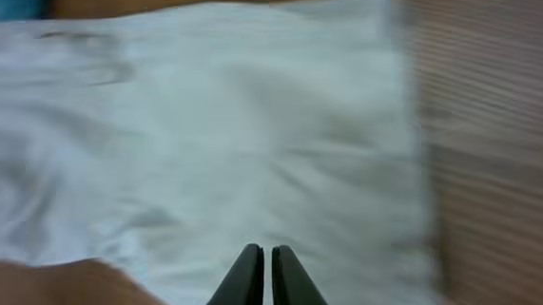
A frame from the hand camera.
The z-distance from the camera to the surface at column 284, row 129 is 26.7 centimeters.
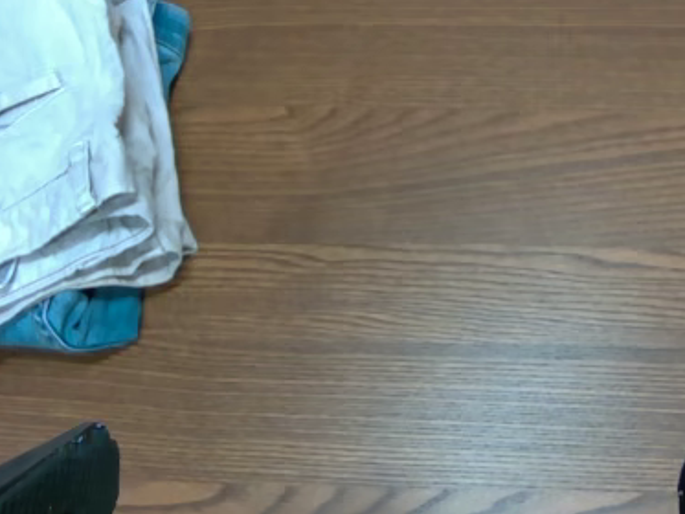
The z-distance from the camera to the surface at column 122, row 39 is 45.2 centimeters.
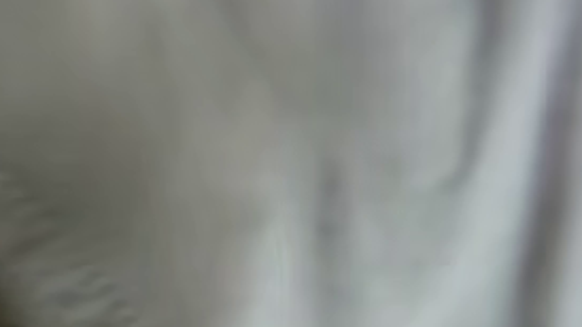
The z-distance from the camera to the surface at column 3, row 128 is 11.0 centimeters.
